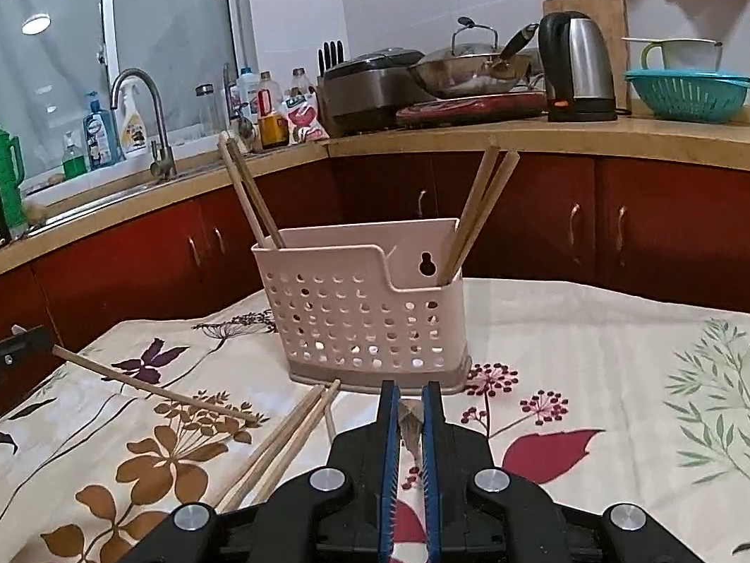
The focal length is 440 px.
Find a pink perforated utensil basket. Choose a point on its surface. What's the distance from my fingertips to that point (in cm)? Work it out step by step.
Where the fingertips would meet: pixel (415, 408), depth ≈ 12.9 cm
Pink perforated utensil basket: pixel (361, 308), depth ≈ 36.8 cm
Forward = object depth − fingertip depth = 36.8 − 12.9 = 23.9 cm
Right of the fingertips ≈ -4.4 cm
Down from the fingertips ≈ -1.9 cm
Distance = √(forward² + right² + down²) = √(23.9² + (-4.4)² + (-1.9)²) = 24.4 cm
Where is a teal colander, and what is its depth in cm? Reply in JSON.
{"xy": [675, 95], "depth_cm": 69.9}
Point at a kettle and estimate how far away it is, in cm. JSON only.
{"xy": [573, 46], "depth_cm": 69.4}
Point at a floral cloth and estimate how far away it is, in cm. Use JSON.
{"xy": [710, 419], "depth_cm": 28.5}
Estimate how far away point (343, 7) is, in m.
1.593
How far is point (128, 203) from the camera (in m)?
0.753
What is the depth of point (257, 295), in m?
0.743
